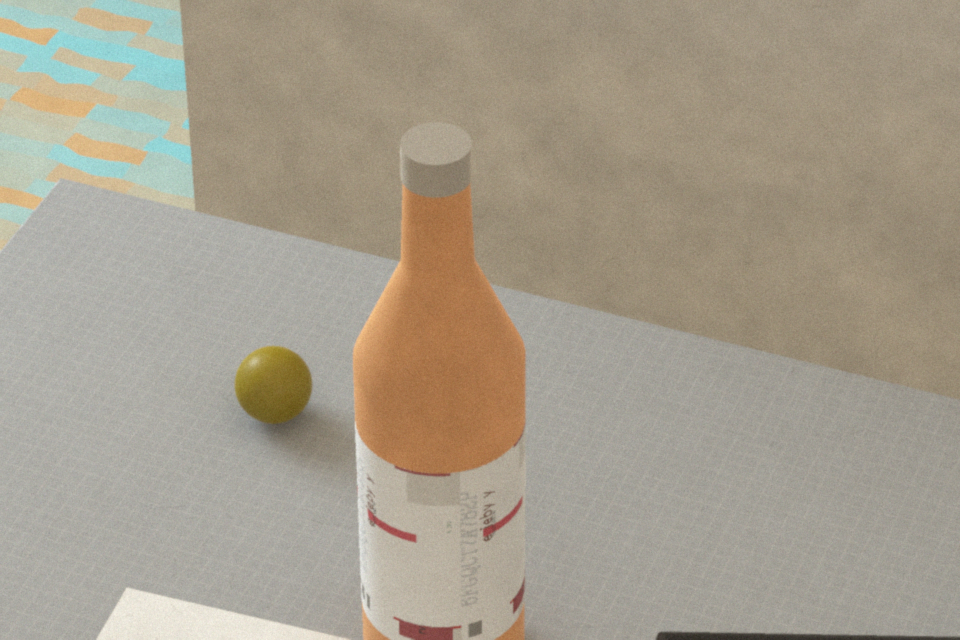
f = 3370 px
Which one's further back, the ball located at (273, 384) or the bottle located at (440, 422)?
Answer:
ball
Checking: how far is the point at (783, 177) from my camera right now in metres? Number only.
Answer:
1.92
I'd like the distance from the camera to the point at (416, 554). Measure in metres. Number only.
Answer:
1.50
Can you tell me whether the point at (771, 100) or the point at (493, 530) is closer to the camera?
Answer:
point at (493, 530)
